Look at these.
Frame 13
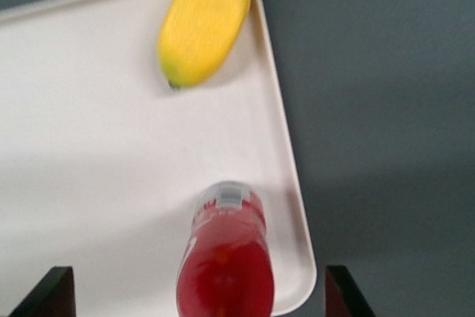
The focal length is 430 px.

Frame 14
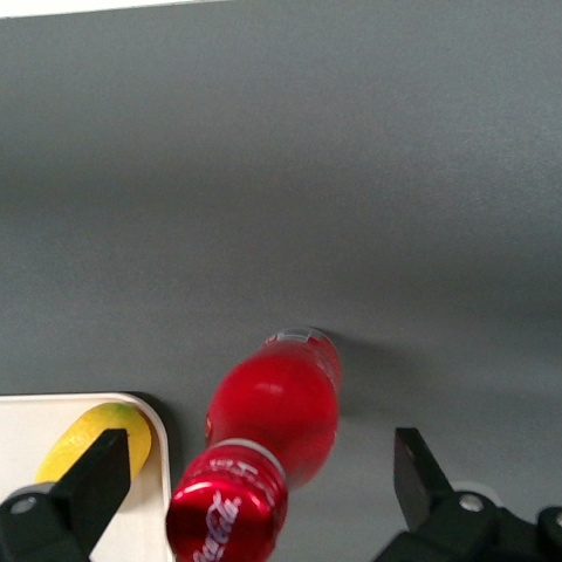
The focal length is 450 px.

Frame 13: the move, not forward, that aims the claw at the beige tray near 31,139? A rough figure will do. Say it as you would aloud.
five inches to the left, one inch up
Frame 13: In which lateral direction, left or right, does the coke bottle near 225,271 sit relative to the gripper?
right
